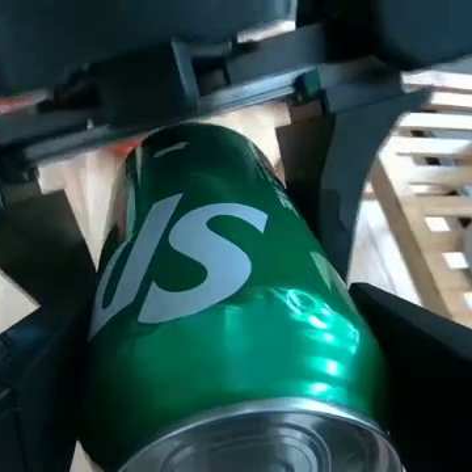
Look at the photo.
What's the lateral misalignment of the green can at x=236, y=382 relative to the jaws? Reply in plain English.
Answer: 0.4 cm to the left to line up with the green can at x=236, y=382.
